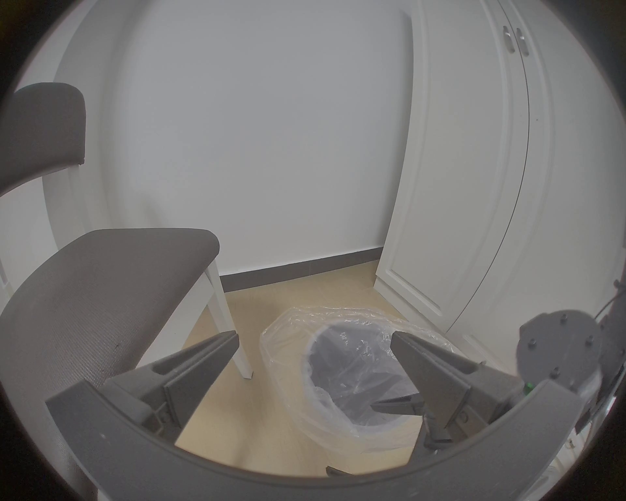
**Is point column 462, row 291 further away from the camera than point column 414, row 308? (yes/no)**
no

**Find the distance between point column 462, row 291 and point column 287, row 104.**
approx. 84.1 cm

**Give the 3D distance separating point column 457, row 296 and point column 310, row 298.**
approx. 56.4 cm

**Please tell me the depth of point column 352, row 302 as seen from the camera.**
approx. 72.1 cm

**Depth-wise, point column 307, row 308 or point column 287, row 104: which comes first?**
point column 287, row 104

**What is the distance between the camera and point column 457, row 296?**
approx. 41.9 cm

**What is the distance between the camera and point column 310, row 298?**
approx. 72.4 cm

